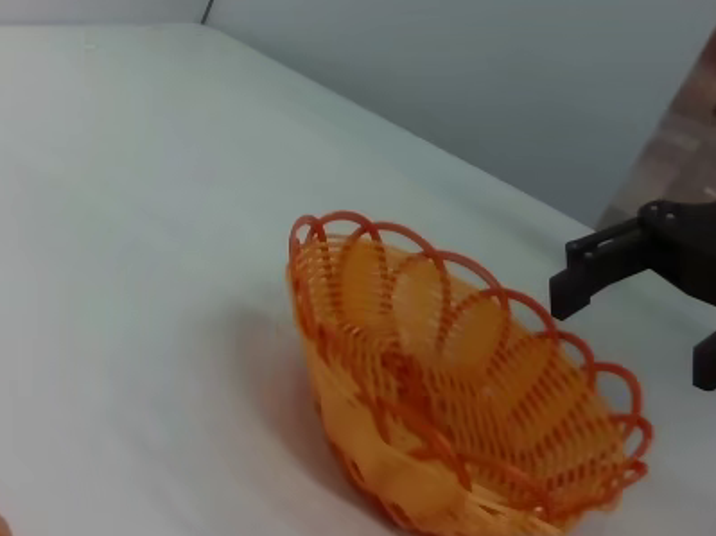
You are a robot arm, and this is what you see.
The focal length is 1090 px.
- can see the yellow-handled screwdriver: No
